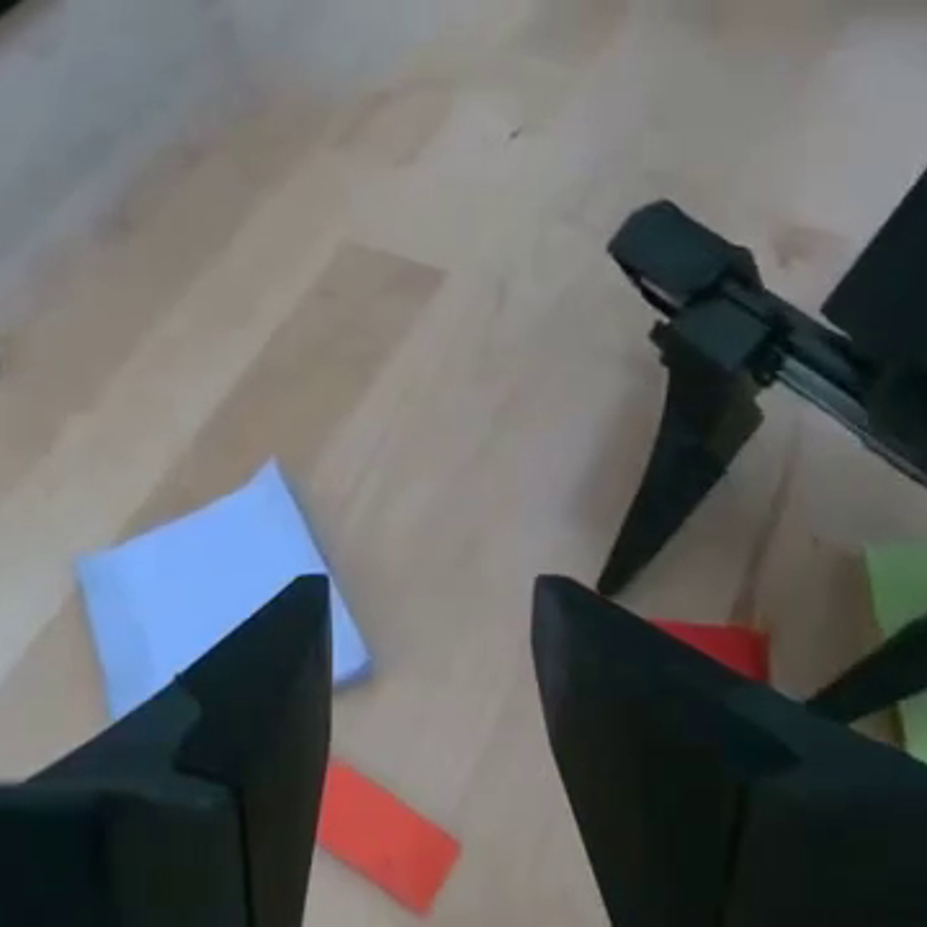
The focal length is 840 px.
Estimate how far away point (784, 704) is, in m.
0.070
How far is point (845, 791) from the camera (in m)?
0.053
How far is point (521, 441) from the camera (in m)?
0.287
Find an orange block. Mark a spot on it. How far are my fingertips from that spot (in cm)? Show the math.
Where the fingertips would meet: at (436, 617), depth ≈ 11.0 cm
Orange block: at (379, 835), depth ≈ 21.7 cm
Ahead = object depth − fingertip depth = 21.7 − 11.0 = 10.7 cm
Right of the fingertips ≈ -0.5 cm
Down from the fingertips ≈ 7.6 cm
Straight-line distance = √(ahead² + right² + down²) = √(10.7² + (-0.5)² + 7.6²) = 13.1 cm
